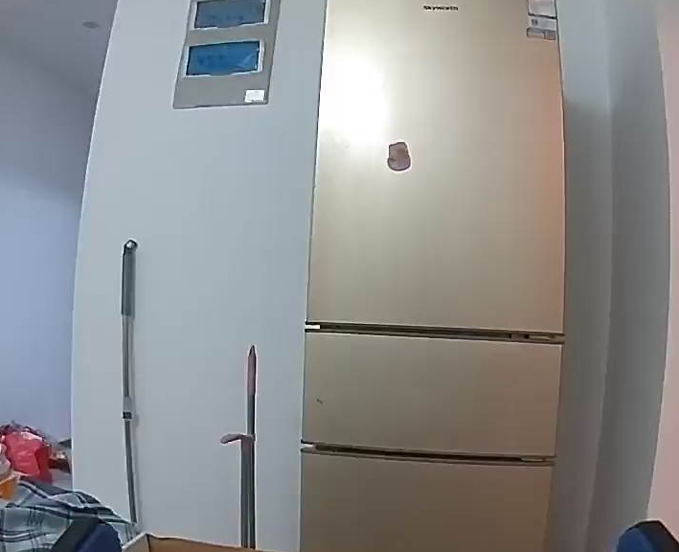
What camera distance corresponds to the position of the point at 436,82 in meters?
1.197

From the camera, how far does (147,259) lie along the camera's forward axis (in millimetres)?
1829

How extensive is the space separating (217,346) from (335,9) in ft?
3.384

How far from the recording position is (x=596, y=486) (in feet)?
4.981

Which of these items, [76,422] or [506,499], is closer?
[506,499]

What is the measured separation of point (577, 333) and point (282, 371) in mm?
873

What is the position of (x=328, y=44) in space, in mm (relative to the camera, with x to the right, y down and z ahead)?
(-27, -519, 1247)

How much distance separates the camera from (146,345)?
1.805 m

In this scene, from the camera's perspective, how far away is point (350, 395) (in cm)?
117.0

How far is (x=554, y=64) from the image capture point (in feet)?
3.807

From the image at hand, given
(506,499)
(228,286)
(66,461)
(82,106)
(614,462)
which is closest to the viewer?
(506,499)

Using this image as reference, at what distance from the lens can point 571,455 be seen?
1.567 meters

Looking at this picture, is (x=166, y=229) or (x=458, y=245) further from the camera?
(x=166, y=229)

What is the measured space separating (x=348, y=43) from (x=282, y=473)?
1.211 meters

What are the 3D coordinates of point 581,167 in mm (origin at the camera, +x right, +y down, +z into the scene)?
(718, -342, 1645)

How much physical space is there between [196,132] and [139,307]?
1.933ft

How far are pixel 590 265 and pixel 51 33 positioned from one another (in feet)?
9.400

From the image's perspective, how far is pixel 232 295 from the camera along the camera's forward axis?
1.768m

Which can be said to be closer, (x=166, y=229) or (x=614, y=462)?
(x=614, y=462)

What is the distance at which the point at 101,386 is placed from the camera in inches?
71.65

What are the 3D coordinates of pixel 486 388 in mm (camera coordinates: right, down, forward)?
(289, 219, 1122)

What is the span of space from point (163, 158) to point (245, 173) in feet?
0.982

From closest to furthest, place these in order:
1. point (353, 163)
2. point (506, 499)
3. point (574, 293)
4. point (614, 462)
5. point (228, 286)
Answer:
point (506, 499) → point (353, 163) → point (614, 462) → point (574, 293) → point (228, 286)
